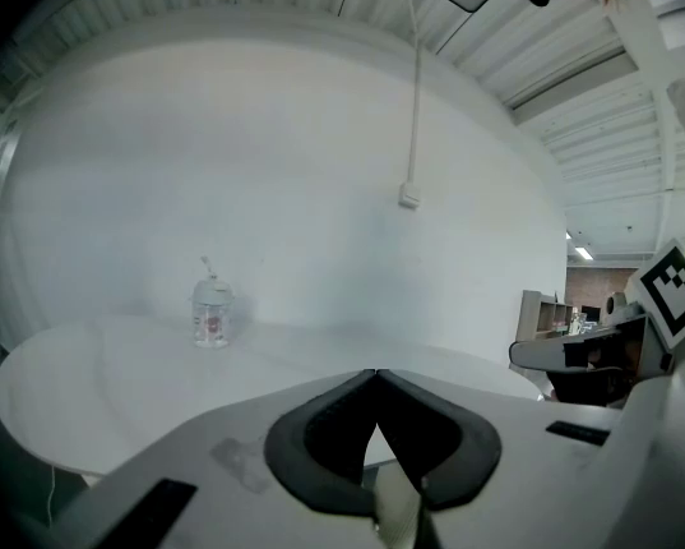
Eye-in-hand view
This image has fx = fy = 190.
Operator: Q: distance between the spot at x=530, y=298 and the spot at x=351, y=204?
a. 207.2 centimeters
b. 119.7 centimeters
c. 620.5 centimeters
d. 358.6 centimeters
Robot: b.
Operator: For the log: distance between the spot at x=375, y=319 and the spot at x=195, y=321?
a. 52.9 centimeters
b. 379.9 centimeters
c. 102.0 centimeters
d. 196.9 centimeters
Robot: a.
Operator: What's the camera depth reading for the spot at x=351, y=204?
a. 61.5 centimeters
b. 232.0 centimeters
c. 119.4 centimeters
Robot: a.
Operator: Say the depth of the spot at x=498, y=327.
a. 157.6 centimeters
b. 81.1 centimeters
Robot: b.
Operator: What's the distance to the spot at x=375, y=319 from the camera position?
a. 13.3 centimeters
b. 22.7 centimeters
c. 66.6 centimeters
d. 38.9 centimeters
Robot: c.
